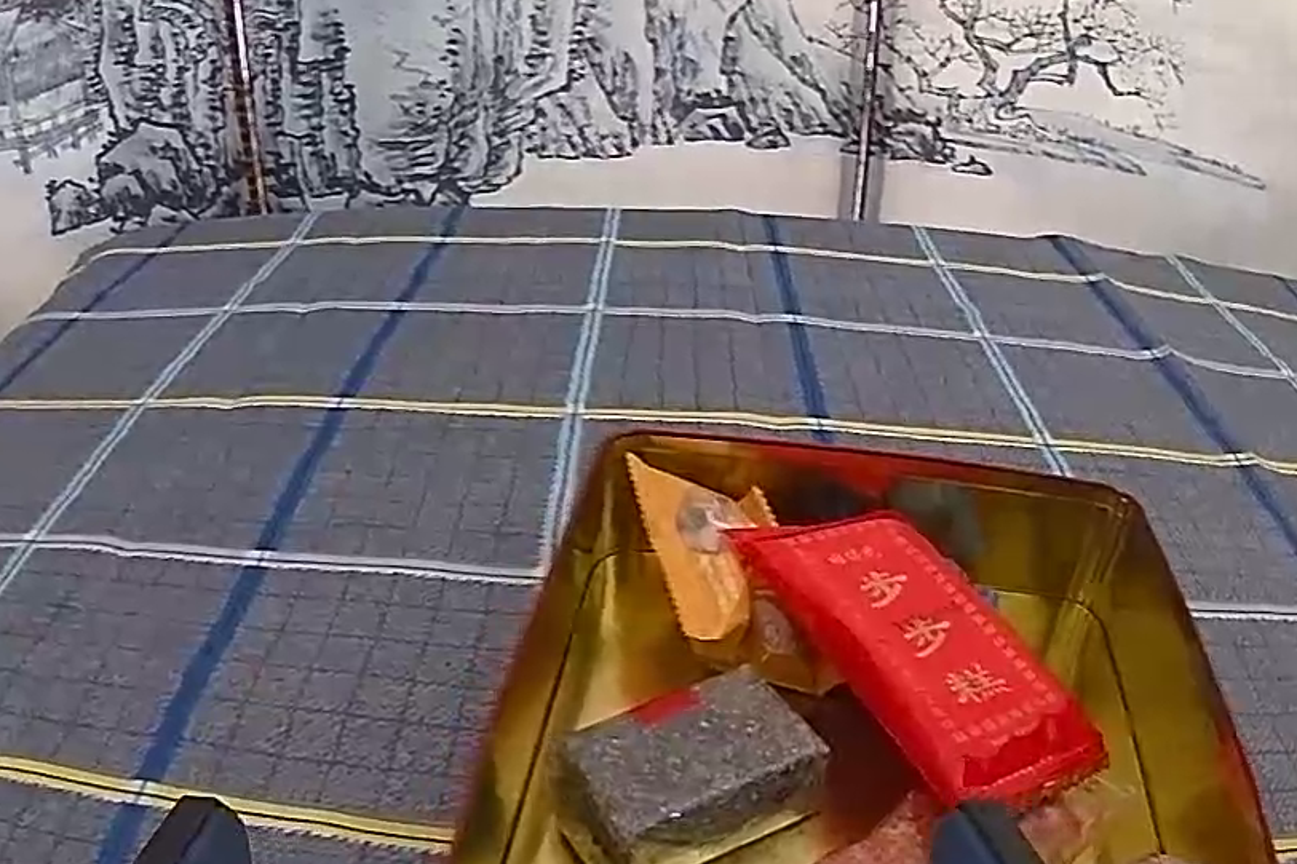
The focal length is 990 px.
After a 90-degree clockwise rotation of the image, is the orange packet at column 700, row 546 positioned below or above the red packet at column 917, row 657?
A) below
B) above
B
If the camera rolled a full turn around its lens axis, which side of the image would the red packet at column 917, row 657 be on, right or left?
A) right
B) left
A
